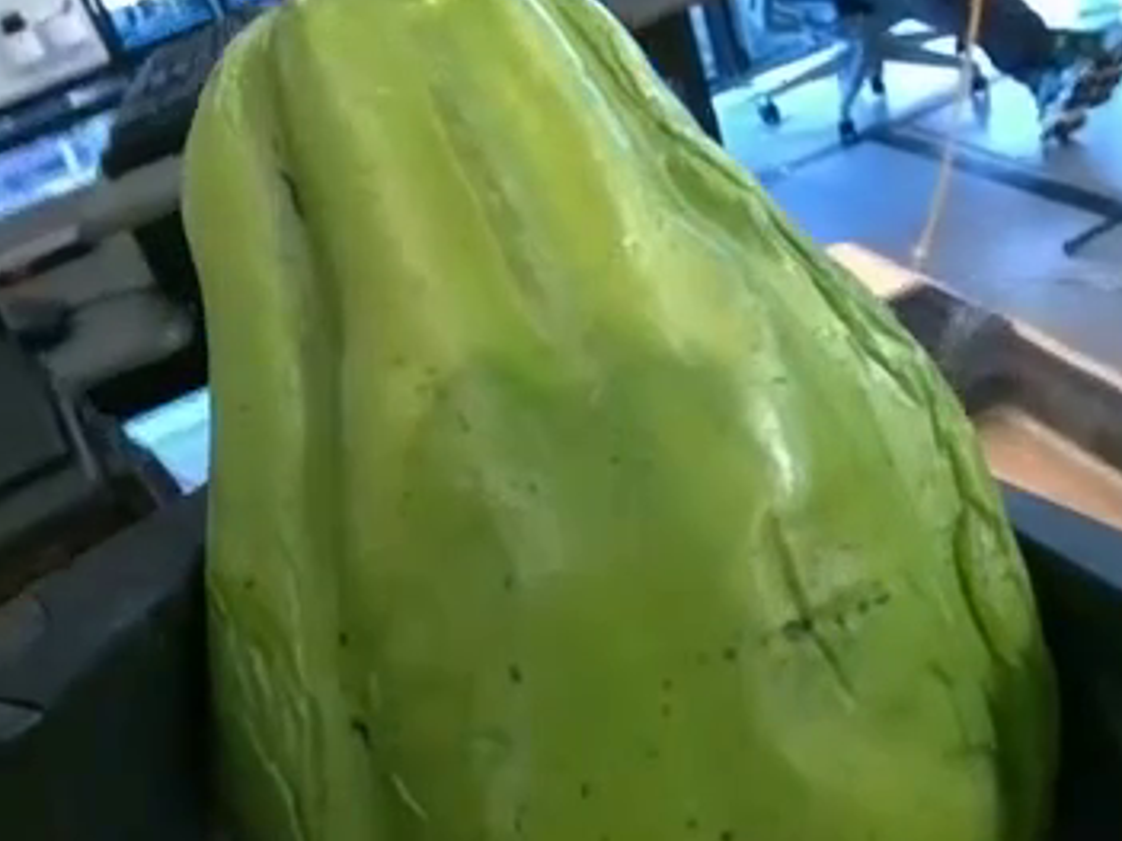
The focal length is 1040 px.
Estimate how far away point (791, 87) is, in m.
3.437
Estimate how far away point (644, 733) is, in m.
0.068
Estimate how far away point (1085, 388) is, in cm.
40.1
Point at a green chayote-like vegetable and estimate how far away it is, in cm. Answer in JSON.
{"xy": [570, 391], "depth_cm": 7.3}
